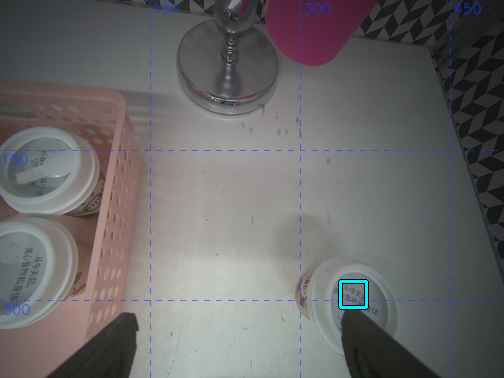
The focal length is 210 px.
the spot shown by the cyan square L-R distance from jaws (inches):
right: 4.1
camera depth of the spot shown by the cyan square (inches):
7.1
